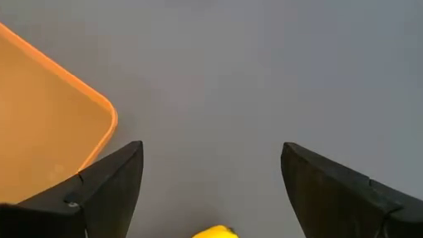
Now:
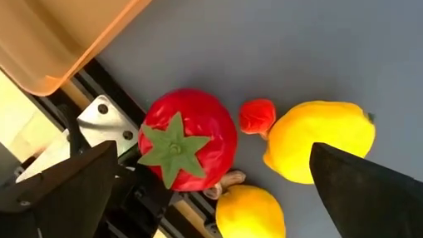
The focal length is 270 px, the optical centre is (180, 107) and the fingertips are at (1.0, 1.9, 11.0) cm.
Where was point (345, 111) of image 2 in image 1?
[214, 232]
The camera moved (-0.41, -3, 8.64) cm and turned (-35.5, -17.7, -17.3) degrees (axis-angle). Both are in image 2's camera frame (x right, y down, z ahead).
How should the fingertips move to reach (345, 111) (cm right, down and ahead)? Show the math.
Same point in image 1: (214, 232)
Lens distortion: small
Without the rotation = (214, 232) rotated by (35.5, 17.7, 17.3) degrees = (285, 77)
Shift in x = 285 − 345 = -60 px
Pixels from centre = 285 − 180 = 105 px
Depth = (focal length × move right − pixels from centre × move ahead) / shift = (270 × (-0.41) − 105 × 8.64) / (-60) = (-110.7 − 907.2) / (-60) = -1017.9 / (-60) = 17.0 cm
Right of the camera = (x − centre x) × depth / focal length = (345 − 180) × 17.0 / 270 = 10.4 cm
Down from the camera = (y − centre y) × depth / focal length = (111 − 107) × 17.0 / 270 = 0.3 cm
From the fingertips = (right, down, depth) − fingertips = (10.4, 0.3, 17.0) − (1.0, 1.9, 11.0) = (9.4, -1.6, 6.0) cm
If I closed now, would that point be between the fingertips? no
